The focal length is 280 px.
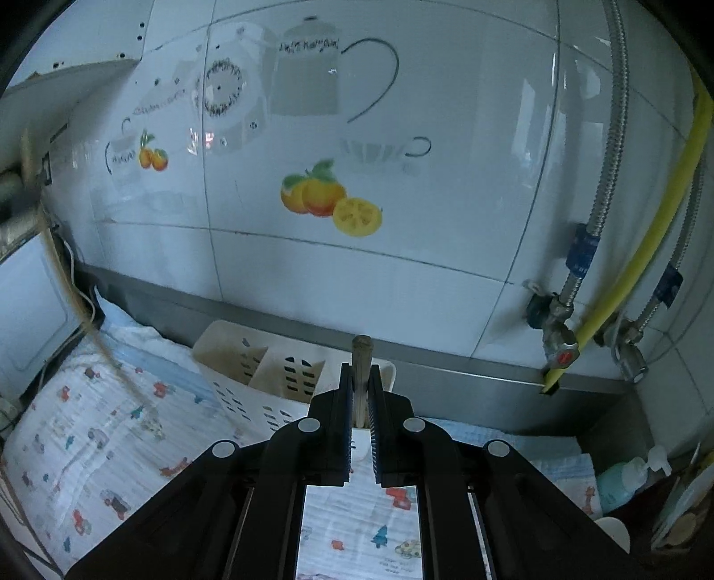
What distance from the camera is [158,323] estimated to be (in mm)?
387

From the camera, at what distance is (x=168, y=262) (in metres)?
0.330

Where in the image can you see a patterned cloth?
(89, 446)

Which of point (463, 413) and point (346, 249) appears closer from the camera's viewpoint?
point (346, 249)

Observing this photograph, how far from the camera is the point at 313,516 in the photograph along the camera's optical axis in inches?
9.33

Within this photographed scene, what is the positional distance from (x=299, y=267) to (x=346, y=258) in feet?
0.180

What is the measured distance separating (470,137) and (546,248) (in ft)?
0.409

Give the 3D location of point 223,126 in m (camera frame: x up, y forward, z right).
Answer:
(0.176, 0.208, -0.131)

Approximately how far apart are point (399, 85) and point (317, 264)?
191mm

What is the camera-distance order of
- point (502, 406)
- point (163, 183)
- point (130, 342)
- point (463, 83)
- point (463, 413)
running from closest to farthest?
1. point (463, 83)
2. point (163, 183)
3. point (502, 406)
4. point (463, 413)
5. point (130, 342)

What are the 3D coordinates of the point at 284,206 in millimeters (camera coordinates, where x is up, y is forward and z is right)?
(94, 250, -69)

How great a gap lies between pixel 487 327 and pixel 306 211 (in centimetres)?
22.6

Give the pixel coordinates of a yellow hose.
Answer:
[624,277]

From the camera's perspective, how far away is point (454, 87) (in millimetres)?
156

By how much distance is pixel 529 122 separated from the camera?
0.154 meters

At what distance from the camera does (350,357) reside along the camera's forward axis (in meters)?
0.259

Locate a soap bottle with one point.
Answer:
(624, 478)

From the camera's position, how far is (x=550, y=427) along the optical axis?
1.047 ft

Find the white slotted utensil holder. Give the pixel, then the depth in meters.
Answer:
(263,379), 0.260 meters

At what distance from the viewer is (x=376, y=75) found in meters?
0.163

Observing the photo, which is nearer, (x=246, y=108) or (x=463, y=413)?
(x=246, y=108)
